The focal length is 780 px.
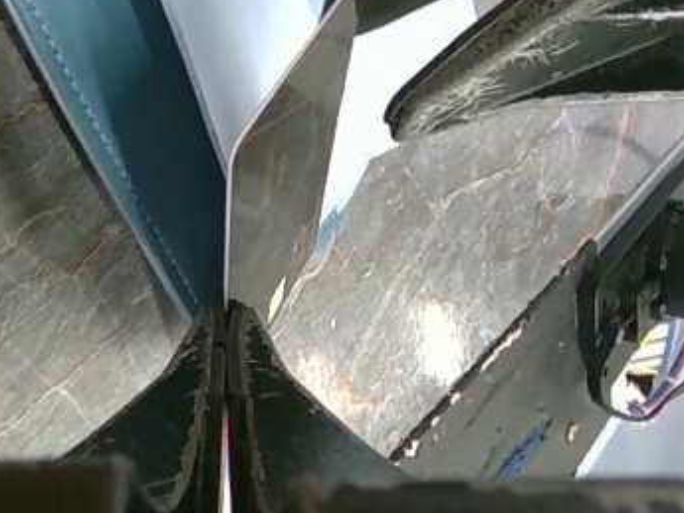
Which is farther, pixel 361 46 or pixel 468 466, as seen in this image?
pixel 468 466

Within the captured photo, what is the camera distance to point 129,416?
9.1cm

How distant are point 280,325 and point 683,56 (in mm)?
116

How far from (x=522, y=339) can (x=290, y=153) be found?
22.5cm

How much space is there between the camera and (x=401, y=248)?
0.259 m

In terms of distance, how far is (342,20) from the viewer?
0.148m

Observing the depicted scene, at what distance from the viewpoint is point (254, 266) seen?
0.493ft

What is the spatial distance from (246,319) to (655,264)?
1.157 feet

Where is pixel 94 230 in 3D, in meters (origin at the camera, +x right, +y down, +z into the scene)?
(-0.052, -0.005, 0.159)

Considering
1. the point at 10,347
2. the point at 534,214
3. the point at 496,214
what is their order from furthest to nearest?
the point at 534,214, the point at 496,214, the point at 10,347

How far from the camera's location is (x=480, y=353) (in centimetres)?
32.1

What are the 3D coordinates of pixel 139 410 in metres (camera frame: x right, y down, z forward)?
(-0.025, 0.019, 0.094)

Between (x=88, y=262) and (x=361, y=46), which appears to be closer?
(x=88, y=262)

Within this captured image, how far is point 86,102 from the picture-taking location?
0.148 metres

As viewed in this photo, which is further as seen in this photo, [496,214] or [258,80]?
[496,214]

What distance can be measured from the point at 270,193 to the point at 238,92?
3.8 centimetres

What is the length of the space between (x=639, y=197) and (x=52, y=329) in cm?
37.5

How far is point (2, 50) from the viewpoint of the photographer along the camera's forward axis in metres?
0.136

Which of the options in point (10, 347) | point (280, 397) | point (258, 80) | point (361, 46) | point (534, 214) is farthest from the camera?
point (534, 214)

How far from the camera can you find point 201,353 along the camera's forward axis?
0.386ft

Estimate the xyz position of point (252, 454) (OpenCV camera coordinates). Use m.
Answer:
(-0.009, 0.020, 0.081)

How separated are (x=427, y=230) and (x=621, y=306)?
0.614ft

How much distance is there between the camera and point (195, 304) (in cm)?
18.3
